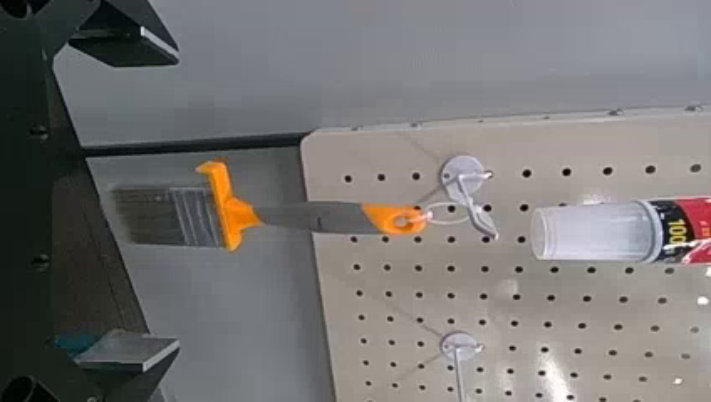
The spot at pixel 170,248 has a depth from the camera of 0.418 metres.
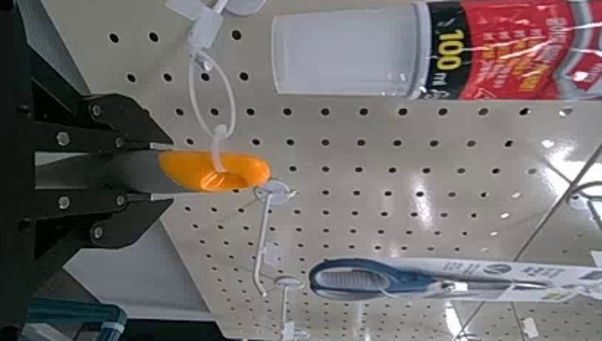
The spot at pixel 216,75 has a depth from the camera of 0.231 metres.
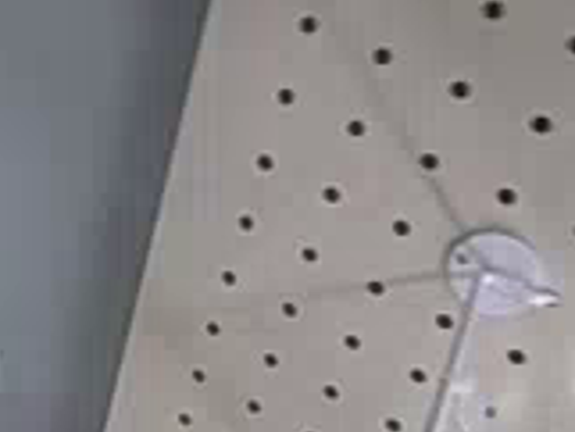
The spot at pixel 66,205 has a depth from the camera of 0.401 metres.
